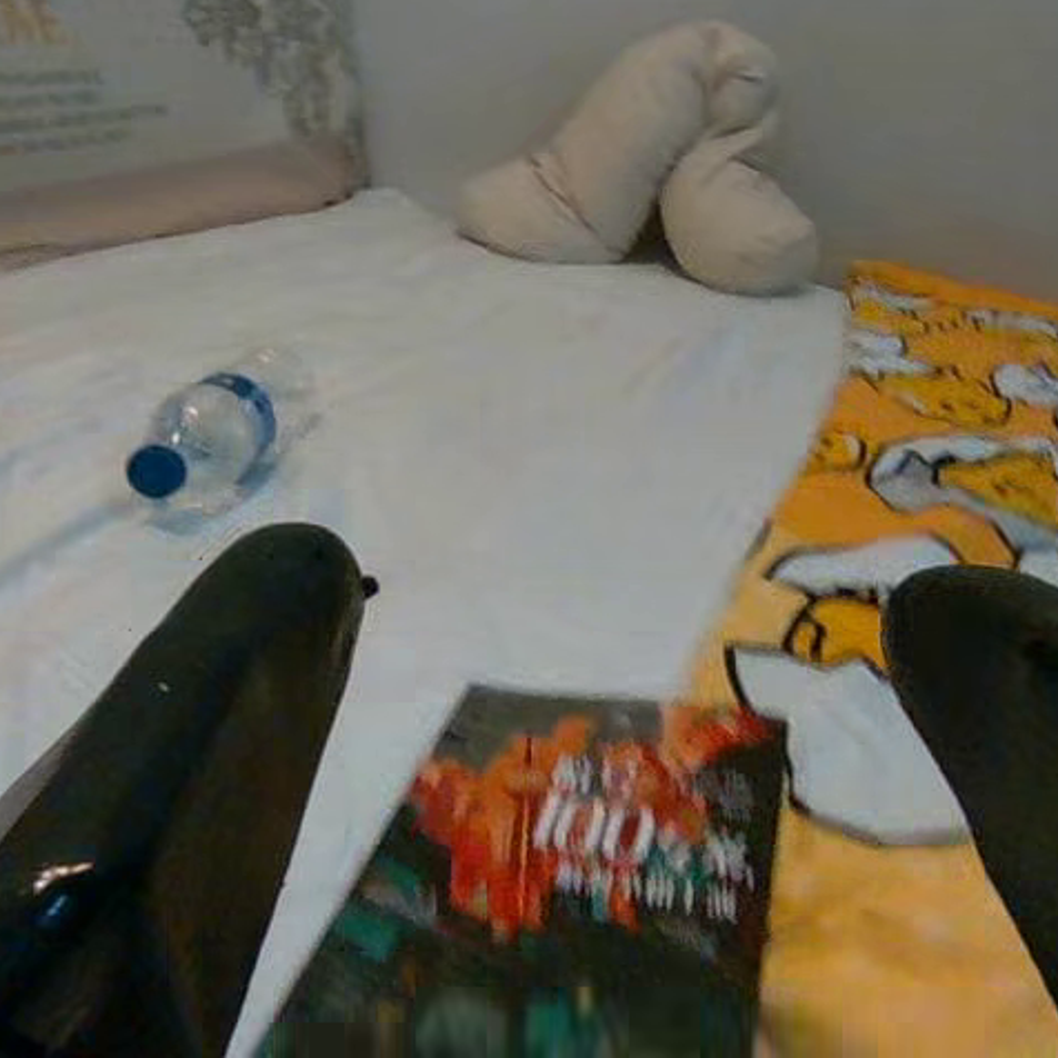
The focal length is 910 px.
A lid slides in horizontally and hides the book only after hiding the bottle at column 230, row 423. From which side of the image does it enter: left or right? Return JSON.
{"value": "left"}
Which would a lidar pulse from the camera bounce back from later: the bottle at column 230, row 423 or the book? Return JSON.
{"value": "the bottle"}
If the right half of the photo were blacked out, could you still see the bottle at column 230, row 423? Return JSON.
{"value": "yes"}
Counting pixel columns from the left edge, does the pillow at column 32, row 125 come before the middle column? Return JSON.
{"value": "yes"}
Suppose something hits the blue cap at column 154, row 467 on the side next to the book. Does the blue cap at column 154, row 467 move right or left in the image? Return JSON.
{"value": "left"}
